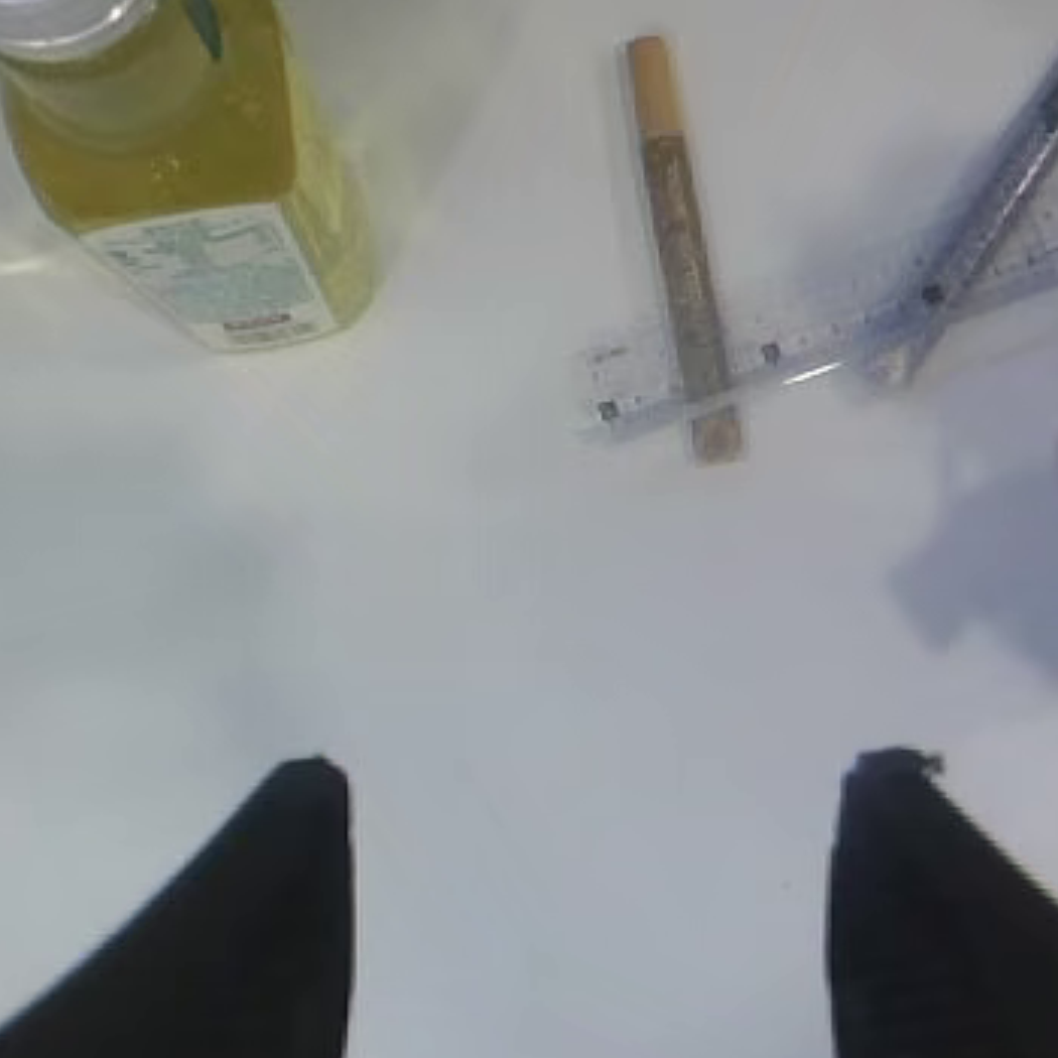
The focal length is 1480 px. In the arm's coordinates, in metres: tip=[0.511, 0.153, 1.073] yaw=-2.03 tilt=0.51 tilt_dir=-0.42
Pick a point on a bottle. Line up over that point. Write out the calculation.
Bottle: pixel (170, 140)
Going straight down, the gripper lands at: (600, 727)
Offset right in the image ≈ -0.086 m
Offset up in the image ≈ 0.120 m
Image right, in the arm's axes = (cos(yaw), sin(yaw)) = (cos(-2.03), sin(-2.03)) = (-0.443, -0.896)
Image up, in the arm's axes = (-sin(yaw), cos(yaw)) = (0.896, -0.443)
Move = offset right × image right + offset up × image up = -0.086 × (-0.443, -0.896) + 0.120 × (0.896, -0.443) = (0.146, 0.024) m
Goal = tip + move = (0.511, 0.153) + (0.146, 0.024) = (0.657, 0.177) m
Length of the move = √(0.146² + 0.024²) = 0.148 m
Lined up before moving (within 0.02 m)? 0.148 ≥ 0.02, so no
